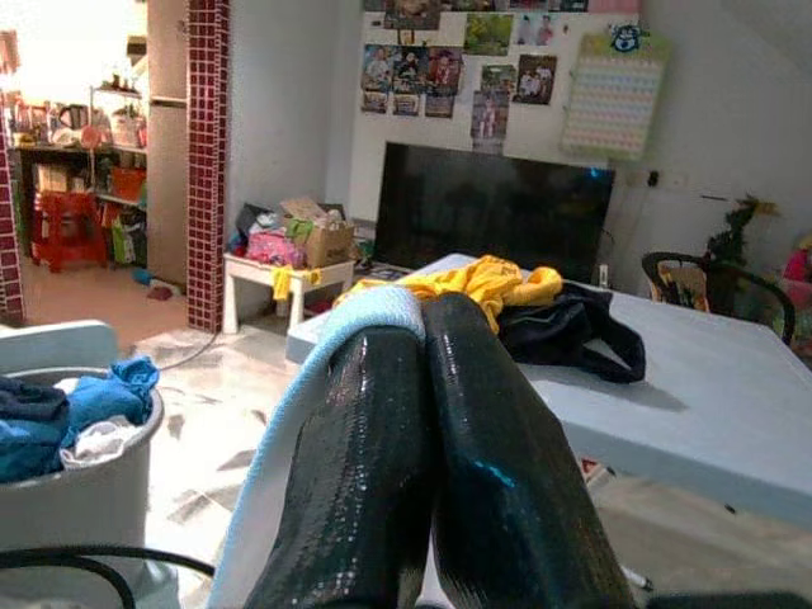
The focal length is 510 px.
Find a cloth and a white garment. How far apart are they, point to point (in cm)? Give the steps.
Cloth: at (551, 335), depth ≈ 77.1 cm
White garment: at (103, 443), depth ≈ 71.7 cm
Difference across the image ≈ 66.1 cm
Depth difference = 77.1 - 71.7 = 5.4 cm
Straight-line distance = √(difference across the image² + depth difference²) = √(66.1² + 5.4²) = 66.3 cm
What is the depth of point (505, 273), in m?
0.88
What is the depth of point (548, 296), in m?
0.83
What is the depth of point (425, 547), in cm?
6.3
